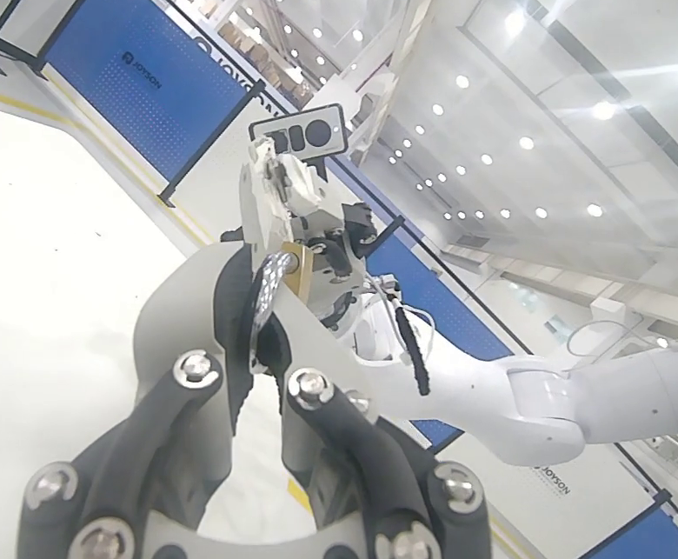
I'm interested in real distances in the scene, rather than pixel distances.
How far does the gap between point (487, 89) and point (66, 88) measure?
4808 millimetres

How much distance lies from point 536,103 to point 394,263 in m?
3.307

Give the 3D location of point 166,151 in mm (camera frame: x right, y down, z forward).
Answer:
(-1330, -1000, 3056)

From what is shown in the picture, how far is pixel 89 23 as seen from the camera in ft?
9.366

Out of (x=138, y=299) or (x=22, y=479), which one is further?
(x=138, y=299)

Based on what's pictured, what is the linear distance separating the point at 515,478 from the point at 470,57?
4.656m

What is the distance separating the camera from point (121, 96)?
296.4 centimetres

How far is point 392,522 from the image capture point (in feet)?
0.234

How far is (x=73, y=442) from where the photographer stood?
24.4 centimetres

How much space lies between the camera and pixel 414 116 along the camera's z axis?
6.685m

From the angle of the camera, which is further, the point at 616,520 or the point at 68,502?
the point at 616,520

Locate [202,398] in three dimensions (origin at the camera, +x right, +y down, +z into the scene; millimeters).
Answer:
(-28, 25, 82)

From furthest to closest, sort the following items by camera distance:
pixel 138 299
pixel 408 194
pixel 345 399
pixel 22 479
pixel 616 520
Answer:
pixel 408 194 > pixel 616 520 > pixel 138 299 > pixel 22 479 > pixel 345 399

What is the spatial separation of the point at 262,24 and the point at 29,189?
7195 millimetres

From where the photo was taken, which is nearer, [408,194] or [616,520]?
[616,520]

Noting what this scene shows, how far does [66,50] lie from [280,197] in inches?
151.61

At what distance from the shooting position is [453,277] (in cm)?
322.3

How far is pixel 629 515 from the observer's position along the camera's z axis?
11.219 ft

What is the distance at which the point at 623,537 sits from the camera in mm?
3432

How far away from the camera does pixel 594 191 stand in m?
5.493

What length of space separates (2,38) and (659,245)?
6823 mm

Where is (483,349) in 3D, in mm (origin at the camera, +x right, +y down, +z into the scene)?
(1044, 509, 3245)

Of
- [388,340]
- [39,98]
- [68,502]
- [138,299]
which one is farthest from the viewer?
[39,98]
